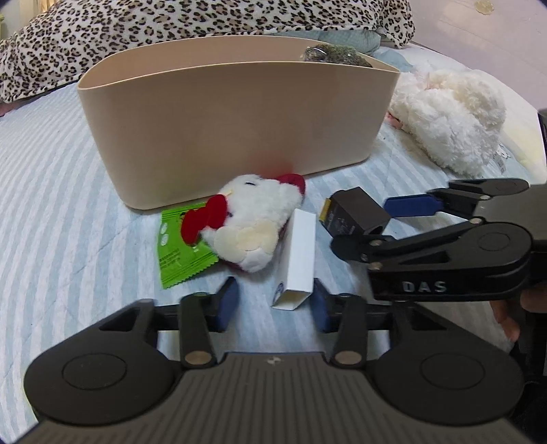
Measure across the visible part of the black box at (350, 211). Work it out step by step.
Actual size ≈ 5.0 cm
Edges: (320, 212), (384, 210)
Size in the image = √((384 − 320)² + (212 − 210)²) = 64 px
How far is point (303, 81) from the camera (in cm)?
15.9
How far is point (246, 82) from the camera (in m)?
0.143
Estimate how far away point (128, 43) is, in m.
0.449
